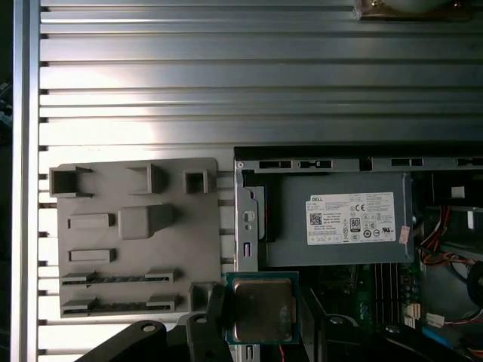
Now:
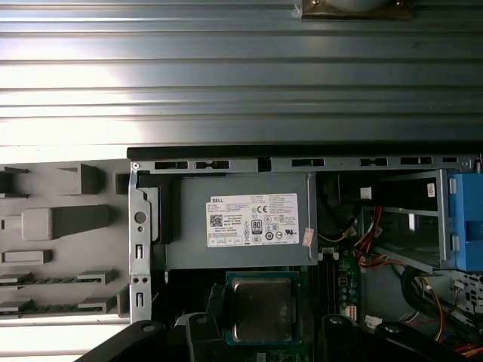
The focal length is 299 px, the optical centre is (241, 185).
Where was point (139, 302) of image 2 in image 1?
hidden
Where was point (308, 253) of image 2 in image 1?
[404, 250]
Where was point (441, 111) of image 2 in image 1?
out of view
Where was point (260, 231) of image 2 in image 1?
[358, 229]
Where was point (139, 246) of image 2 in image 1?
[247, 244]
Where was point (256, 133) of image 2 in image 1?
[316, 133]
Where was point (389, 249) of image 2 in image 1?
[457, 247]
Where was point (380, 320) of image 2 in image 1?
[442, 317]
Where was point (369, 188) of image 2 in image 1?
[462, 188]
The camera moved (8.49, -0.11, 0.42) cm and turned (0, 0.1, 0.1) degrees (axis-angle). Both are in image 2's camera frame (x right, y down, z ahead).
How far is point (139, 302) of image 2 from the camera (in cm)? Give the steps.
Same point in image 1: hidden, so can't triangulate
Depth: about 23.3 cm
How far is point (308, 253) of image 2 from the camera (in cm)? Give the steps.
Same point in image 1: (404, 250)
Lens distortion: small
Corrected for the turn = (404, 250) rotated by (0, -0.1, -0.1) degrees = (403, 250)
Shift in x = 403 - 308 = 95 px
Pixels from centre = 403 - 241 = 162 px
Depth = (focal length * move right - pixels from centre * move ahead) / shift = (299 * 8.49 - 162 * 0.42) / 95 = (2538.51 - 68.04) / 95 = 2470.47 / 95 = 26.0 cm
